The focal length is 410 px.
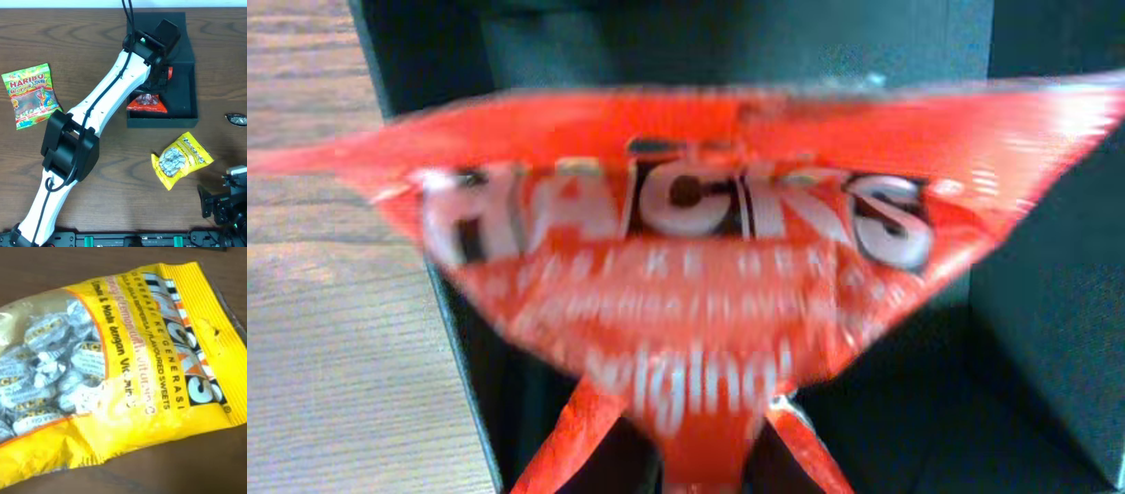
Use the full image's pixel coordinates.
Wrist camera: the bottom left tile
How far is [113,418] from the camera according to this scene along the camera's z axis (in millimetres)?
189

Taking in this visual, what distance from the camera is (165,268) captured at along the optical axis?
0.803 feet

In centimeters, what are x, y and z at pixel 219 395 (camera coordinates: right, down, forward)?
(4.7, 1.2, 19.4)

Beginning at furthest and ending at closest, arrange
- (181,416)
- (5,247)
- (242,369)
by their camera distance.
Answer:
(5,247) > (242,369) > (181,416)

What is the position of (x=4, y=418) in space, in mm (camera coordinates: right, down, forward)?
(-53, 22, 194)

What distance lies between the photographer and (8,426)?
0.629 ft

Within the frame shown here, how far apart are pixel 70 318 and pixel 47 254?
9.1 cm

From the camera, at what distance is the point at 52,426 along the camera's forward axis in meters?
0.192

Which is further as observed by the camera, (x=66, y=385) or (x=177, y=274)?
(x=177, y=274)

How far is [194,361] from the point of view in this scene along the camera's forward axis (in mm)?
196

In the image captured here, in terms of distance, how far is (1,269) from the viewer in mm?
280

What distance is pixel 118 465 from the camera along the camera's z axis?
20.8 cm

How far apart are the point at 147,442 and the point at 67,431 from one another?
3.7cm

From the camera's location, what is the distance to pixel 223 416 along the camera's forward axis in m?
0.186

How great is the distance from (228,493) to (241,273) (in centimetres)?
13.3

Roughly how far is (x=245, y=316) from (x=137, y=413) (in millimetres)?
93

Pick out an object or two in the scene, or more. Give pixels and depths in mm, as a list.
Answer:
- yellow sweet bag (85, 376): 194 mm

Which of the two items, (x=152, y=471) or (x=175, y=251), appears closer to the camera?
(x=152, y=471)
